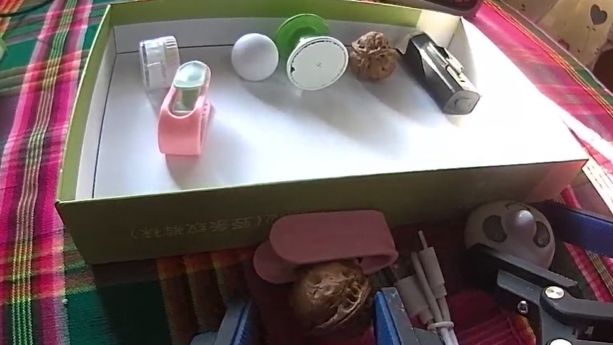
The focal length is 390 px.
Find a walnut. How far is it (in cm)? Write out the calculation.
Position in the image: (331, 298)
Opposite edges: (292, 310), (369, 279)
Span in the image = sqrt((369 - 292)^2 + (310 - 279)^2) = 83 px
Physical span: about 2.6 cm
Depth = focal length * physical span / span in the image = 390 * 2.6 / 83 = 12.2 cm
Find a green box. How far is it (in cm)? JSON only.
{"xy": [201, 219], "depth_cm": 11.9}
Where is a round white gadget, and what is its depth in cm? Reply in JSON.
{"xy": [510, 231], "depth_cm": 14.8}
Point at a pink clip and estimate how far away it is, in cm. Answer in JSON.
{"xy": [327, 242], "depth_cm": 12.5}
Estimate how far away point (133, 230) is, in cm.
11.4
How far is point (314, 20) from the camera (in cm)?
20.1
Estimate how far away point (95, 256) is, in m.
0.119
